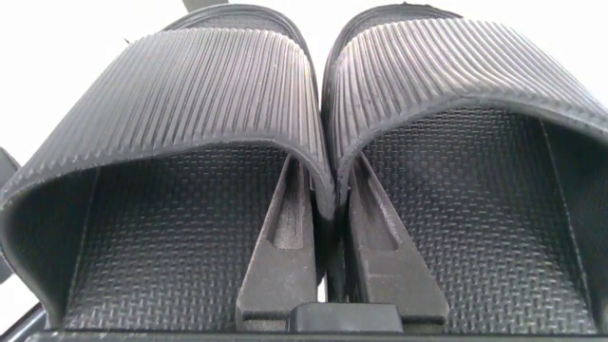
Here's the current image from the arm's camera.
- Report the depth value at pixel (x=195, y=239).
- Approximately 11.2 cm
